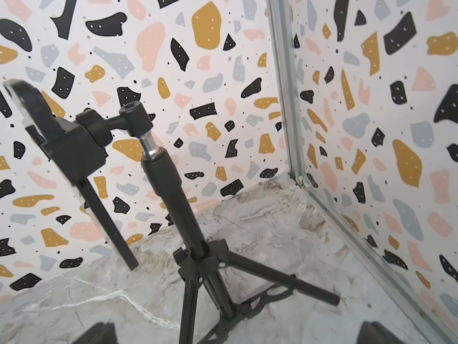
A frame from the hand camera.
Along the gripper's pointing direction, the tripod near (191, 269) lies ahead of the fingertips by 6.2 in.
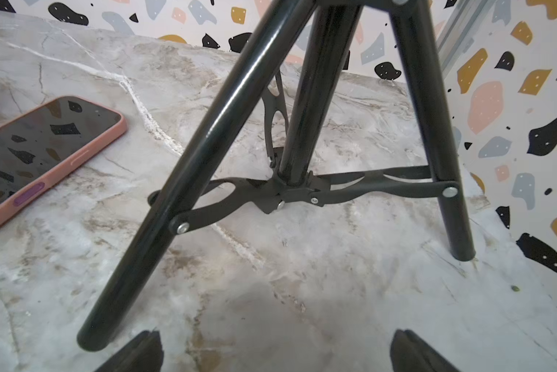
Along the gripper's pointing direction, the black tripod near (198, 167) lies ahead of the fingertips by 1.6 in.
